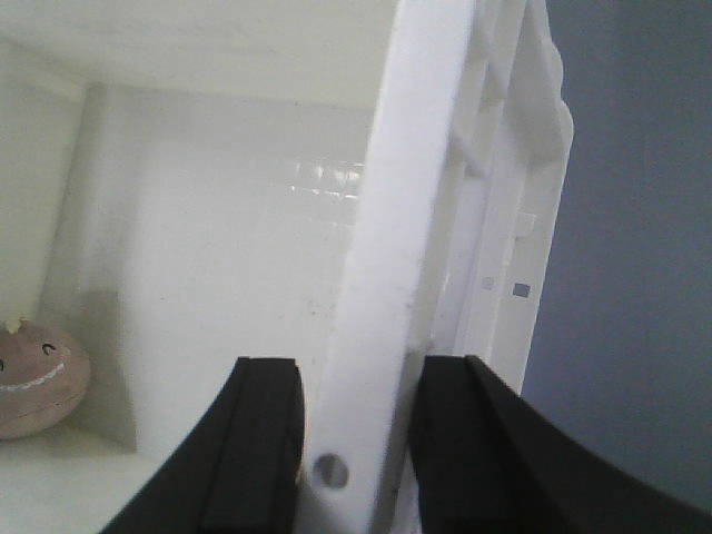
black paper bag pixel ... No black paper bag visible.
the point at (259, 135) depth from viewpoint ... 37 cm.
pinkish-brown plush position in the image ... (39, 378)
